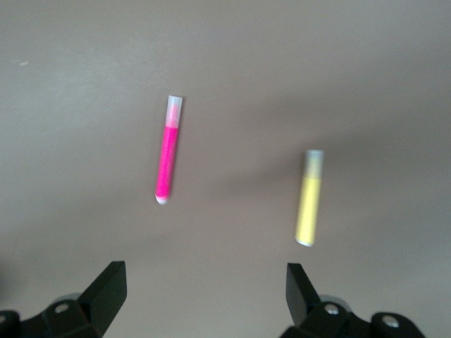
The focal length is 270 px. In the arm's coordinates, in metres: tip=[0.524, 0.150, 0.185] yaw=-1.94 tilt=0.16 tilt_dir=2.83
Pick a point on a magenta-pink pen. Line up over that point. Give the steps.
Magenta-pink pen: at (174, 101)
Spot straight below the gripper: (215, 176)
Offset right in the picture ≈ -0.046 m
Offset up in the picture ≈ 0.094 m
Picture right, in the arm's axes = (cos(yaw), sin(yaw)) = (cos(-1.94), sin(-1.94)) = (-0.361, -0.933)
Picture up, in the arm's axes = (-sin(yaw), cos(yaw)) = (0.933, -0.361)
Move = offset right · picture right + offset up · picture up = -0.046 · (-0.361, -0.933) + 0.094 · (0.933, -0.361) = (0.104, 0.009) m
Goal = tip + move = (0.524, 0.150) + (0.104, 0.009) = (0.628, 0.159) m
Length of the move = √(0.104² + 0.009²) = 0.104 m
Lined up before moving (within 0.02 m)? 0.104 ≥ 0.02, so no
